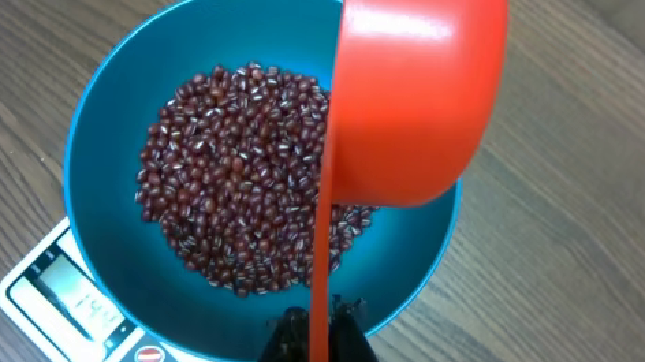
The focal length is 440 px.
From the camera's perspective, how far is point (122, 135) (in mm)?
211

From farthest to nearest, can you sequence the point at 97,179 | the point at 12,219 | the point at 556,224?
the point at 556,224
the point at 12,219
the point at 97,179

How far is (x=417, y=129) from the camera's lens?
0.315ft

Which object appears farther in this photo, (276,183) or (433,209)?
(276,183)

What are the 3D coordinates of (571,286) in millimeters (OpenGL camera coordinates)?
(166, -70, -292)

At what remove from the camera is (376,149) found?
0.098 meters

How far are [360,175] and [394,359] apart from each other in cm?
20.4

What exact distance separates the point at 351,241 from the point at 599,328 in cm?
18.3

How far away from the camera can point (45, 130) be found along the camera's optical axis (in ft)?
0.930

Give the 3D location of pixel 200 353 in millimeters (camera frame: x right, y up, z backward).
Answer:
(-45, -64, -166)

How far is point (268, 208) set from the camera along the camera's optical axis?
0.231m

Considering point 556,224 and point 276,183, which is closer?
point 276,183

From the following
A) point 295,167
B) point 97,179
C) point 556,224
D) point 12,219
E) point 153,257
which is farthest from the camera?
point 556,224

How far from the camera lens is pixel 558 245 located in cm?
29.8

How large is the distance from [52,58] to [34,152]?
66 millimetres

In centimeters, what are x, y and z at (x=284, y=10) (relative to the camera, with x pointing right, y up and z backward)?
(-1.8, 8.4, -21.6)

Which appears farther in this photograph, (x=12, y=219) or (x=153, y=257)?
(x=12, y=219)

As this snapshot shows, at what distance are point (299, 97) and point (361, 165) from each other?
152 mm

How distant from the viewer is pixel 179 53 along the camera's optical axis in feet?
0.717

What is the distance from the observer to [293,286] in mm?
236

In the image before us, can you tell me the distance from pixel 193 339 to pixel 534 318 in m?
0.219

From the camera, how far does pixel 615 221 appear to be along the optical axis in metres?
0.306
